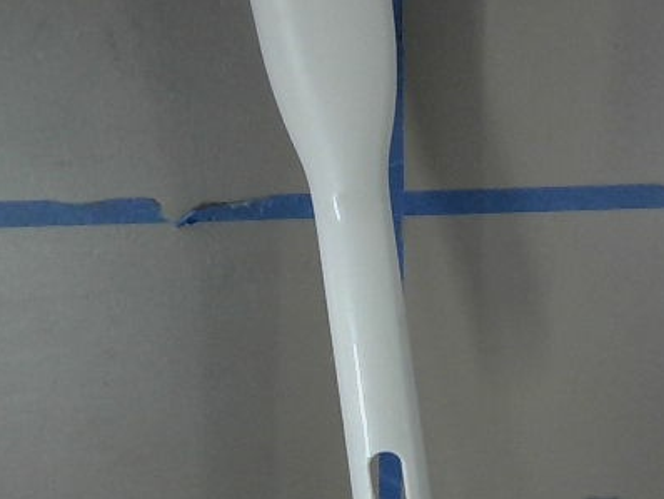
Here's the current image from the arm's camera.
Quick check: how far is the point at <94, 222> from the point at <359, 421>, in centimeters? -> The vector from the point at <94, 222> to the point at <359, 421> has a length of 12.9 cm.
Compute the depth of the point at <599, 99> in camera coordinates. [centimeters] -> In this image, the depth of the point at <599, 99> is roughly 27.3 cm.
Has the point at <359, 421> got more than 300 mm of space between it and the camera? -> No
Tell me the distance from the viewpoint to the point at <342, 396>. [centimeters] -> The camera sees the point at <342, 396> at a depth of 23.4 cm.
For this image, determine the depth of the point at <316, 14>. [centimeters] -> From the viewpoint of this photo, the point at <316, 14> is 21.2 cm away.
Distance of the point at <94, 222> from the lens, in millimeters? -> The point at <94, 222> appears at a camera distance of 292 mm.
